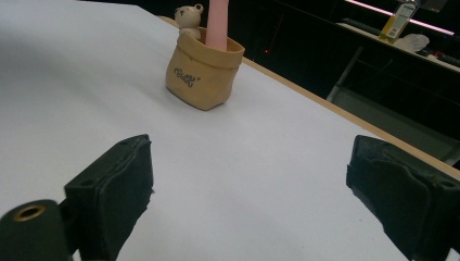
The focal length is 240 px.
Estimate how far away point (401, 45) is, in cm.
104.1
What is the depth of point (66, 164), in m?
0.175
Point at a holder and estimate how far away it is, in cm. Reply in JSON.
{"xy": [203, 67], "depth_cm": 25.8}
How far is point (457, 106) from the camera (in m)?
1.317
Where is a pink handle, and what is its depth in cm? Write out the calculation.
Pixel: (217, 24)
Endpoints: (207, 24), (227, 25)
Size in pixels = sqrt((227 - 207)**2 + (25 - 24)**2) = 20 px
Physical size ~ 2.1 cm
Distance from the camera = focal length * physical size / size in pixels = 240 * 2.1 / 20 = 25.2 cm
